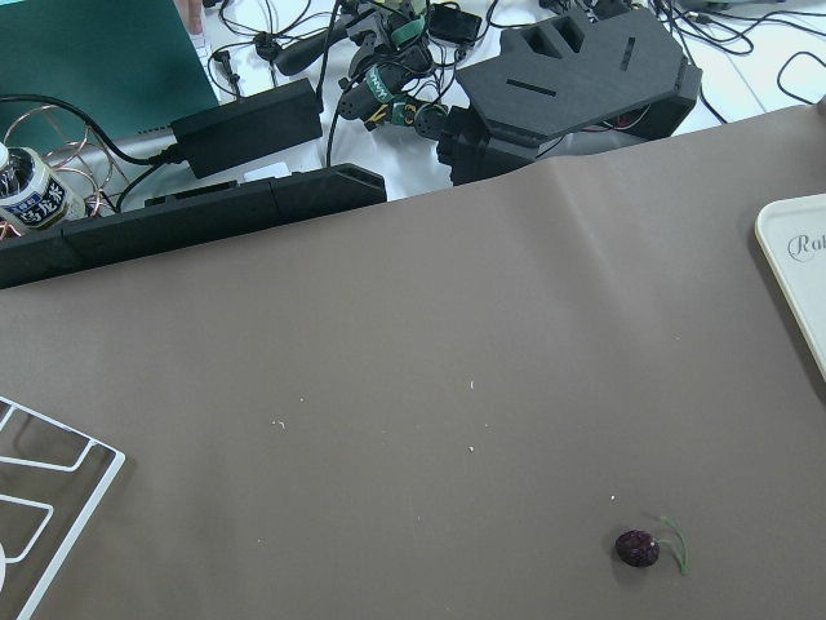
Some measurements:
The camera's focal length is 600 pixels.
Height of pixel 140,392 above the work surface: 0 mm
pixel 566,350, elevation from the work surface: 0 mm
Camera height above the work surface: 498 mm
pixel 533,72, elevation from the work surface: 21 mm
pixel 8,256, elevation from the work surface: 35 mm
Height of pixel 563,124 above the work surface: 21 mm
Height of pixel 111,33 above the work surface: 83 mm
